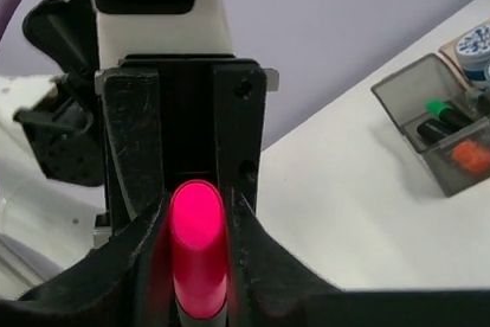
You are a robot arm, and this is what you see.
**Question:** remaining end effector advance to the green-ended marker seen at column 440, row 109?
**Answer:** About 27.3 centimeters.

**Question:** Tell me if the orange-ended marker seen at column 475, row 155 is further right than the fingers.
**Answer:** Yes.

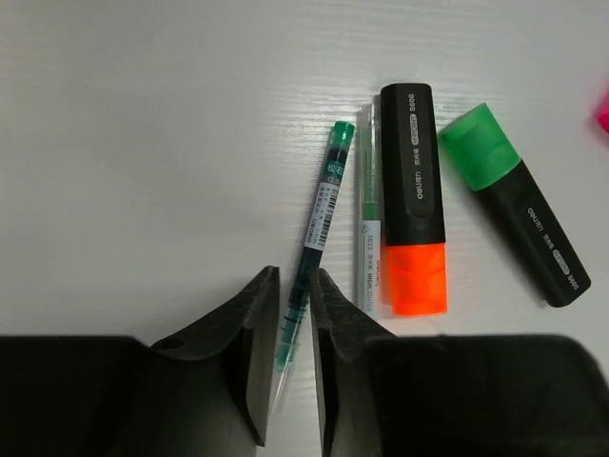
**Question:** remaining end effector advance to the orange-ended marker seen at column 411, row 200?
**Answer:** About 3.3 centimeters.

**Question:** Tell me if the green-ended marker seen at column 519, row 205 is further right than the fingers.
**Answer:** Yes.

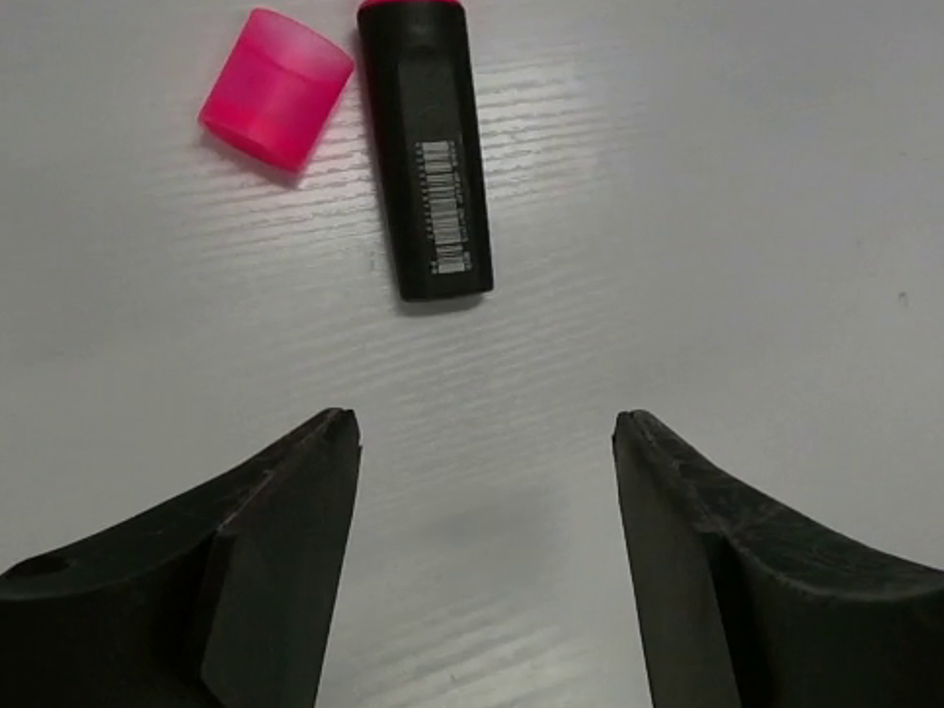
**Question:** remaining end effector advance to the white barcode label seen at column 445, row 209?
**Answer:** About 6.0 centimeters.

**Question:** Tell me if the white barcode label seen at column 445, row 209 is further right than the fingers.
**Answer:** No.

